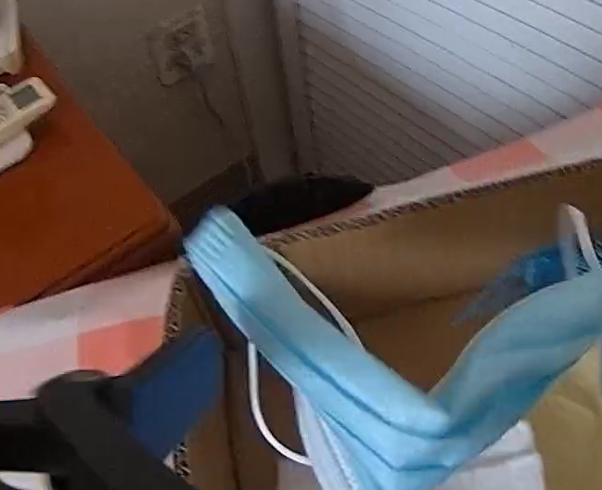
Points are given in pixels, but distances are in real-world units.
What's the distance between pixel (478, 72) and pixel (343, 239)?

0.449 m.

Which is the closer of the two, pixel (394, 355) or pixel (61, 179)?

Pixel (394, 355).

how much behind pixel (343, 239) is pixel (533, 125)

0.362 m.

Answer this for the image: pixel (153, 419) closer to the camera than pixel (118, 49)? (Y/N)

Y.

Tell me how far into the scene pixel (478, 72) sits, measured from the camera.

0.651 m.

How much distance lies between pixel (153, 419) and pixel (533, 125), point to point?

0.585 m.

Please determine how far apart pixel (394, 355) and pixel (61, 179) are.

0.311 m.

